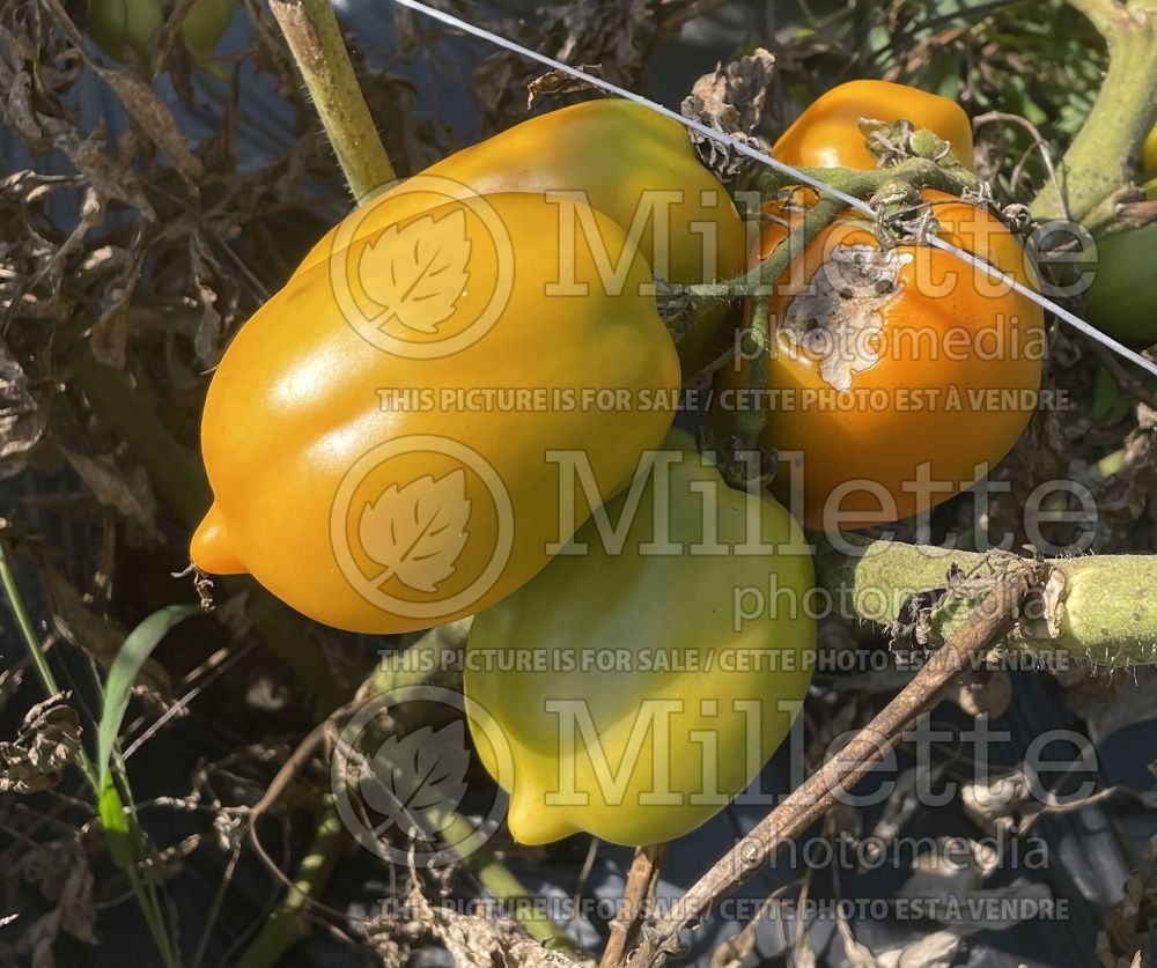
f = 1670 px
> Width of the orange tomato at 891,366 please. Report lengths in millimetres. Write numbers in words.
Fifty-seven millimetres.
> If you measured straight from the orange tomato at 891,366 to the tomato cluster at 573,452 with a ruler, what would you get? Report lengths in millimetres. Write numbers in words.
Sixty-three millimetres.
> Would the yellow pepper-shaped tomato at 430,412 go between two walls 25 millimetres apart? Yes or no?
No.
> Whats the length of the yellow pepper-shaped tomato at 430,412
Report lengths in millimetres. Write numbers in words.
Eighty-six millimetres.
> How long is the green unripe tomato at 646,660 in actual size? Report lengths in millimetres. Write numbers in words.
Seventy-three millimetres.
